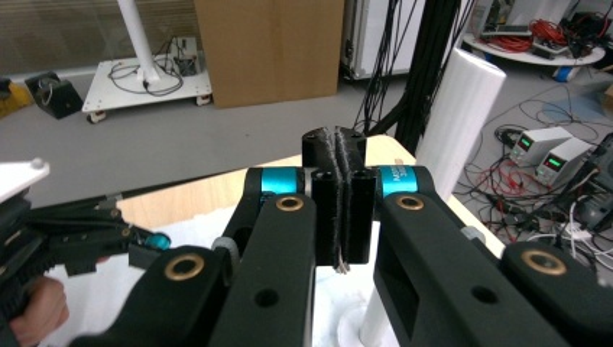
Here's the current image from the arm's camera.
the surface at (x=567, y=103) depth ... 1.91 m.
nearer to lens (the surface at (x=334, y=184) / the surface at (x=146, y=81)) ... The surface at (x=334, y=184).
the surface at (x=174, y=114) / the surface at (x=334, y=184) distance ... 1.96 m.
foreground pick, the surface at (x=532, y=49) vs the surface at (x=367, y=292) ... The surface at (x=367, y=292).
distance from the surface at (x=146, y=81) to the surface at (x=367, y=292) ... 1.99 m.
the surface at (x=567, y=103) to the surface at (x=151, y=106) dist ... 2.55 m.
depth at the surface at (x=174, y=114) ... 1.84 m.
